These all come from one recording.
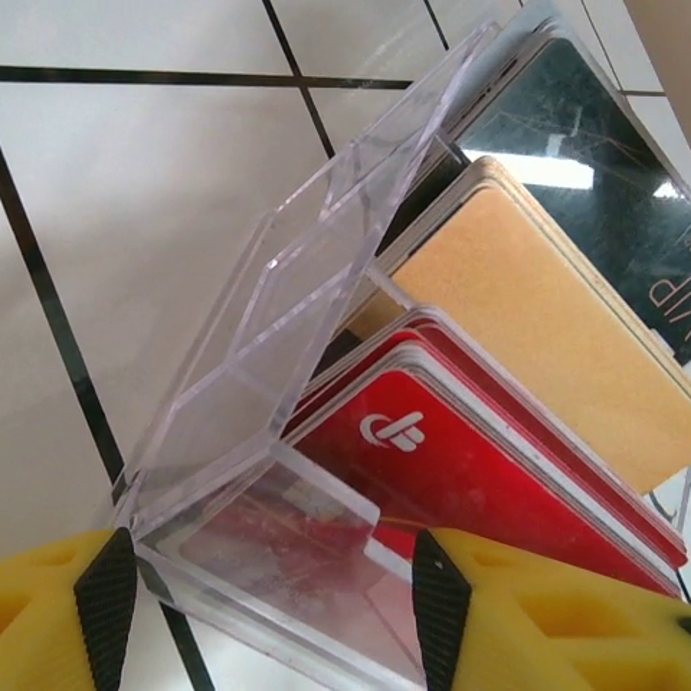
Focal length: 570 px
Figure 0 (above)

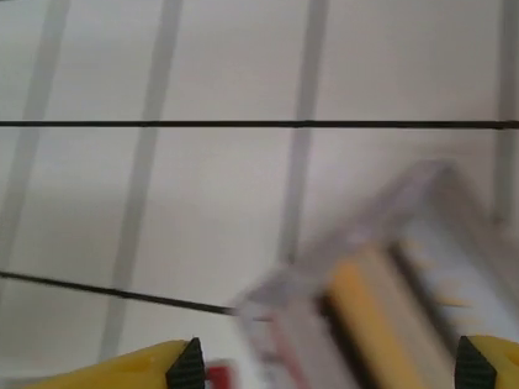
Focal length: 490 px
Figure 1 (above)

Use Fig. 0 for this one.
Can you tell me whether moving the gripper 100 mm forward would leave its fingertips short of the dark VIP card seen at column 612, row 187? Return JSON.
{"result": false}
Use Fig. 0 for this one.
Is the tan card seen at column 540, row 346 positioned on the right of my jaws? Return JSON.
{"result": true}
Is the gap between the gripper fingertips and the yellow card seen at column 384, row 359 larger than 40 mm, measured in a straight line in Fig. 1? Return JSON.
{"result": true}
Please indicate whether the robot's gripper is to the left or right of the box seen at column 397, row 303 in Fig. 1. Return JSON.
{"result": "left"}
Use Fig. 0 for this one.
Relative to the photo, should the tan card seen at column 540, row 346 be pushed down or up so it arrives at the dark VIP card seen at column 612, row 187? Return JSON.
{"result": "up"}
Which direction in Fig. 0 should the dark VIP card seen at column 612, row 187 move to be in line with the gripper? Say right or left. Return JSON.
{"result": "left"}
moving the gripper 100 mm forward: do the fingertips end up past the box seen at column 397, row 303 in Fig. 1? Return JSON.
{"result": true}
